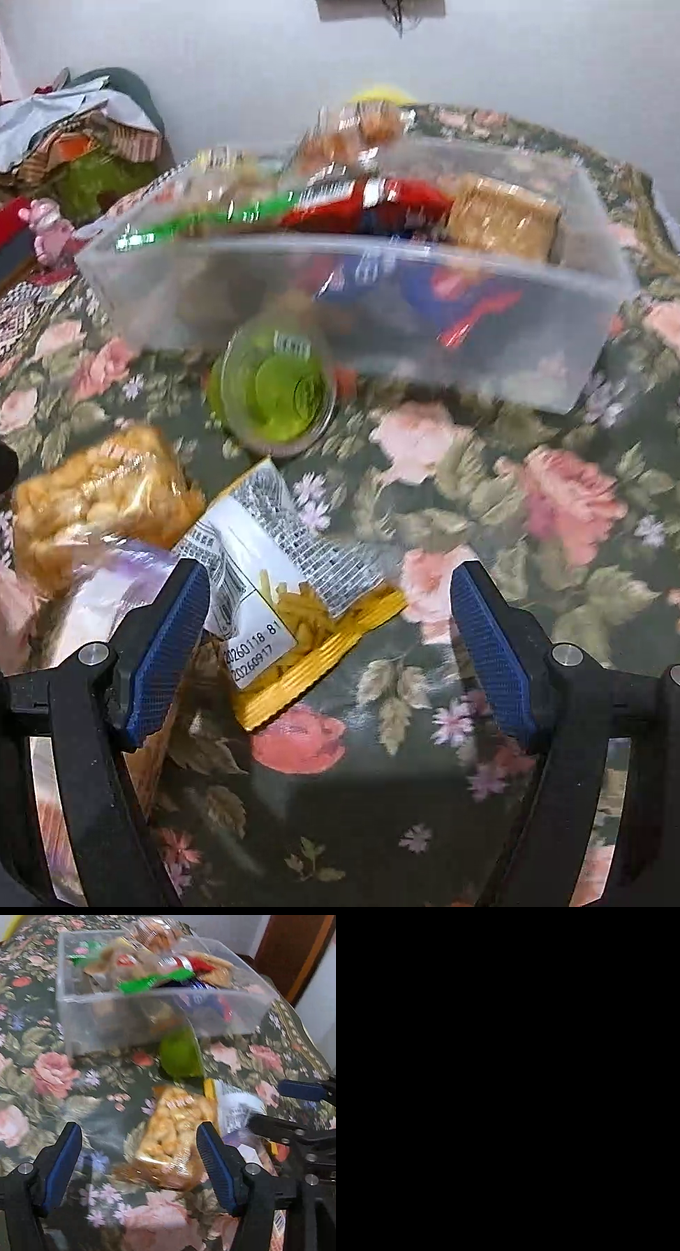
Distance of point [150, 1090] from the lens? Measure in m. Round it. Leave out the unit.
0.20
How far away does point [239, 1172] sit from the point where this was shot? Measure in m. Round it. Leave out the unit.
0.08
please estimate depth for point [175, 1134]
Measure in m. Round it. Leave out the unit.
0.15
Is point [19, 1116] or point [254, 930] the nearer one?
point [19, 1116]
What distance is point [228, 1100] from the camera at? Measure in m. Round it. Leave out the unit.
0.18
Using depth, how far is point [150, 1090] from point [175, 1134]? Measure in m. Round it. Leave out the unit.
0.06
